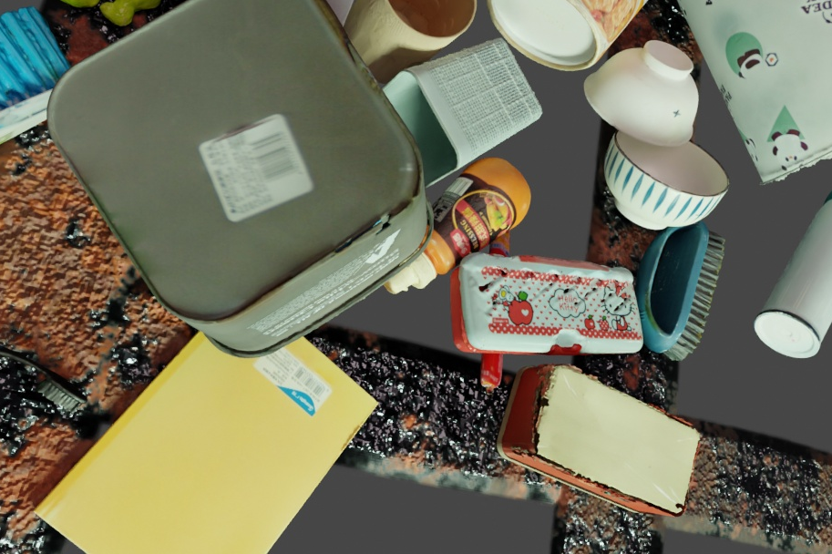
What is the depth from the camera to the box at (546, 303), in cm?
72.2
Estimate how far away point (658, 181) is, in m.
0.766
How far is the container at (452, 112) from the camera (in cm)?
71.5
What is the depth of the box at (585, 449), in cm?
71.6
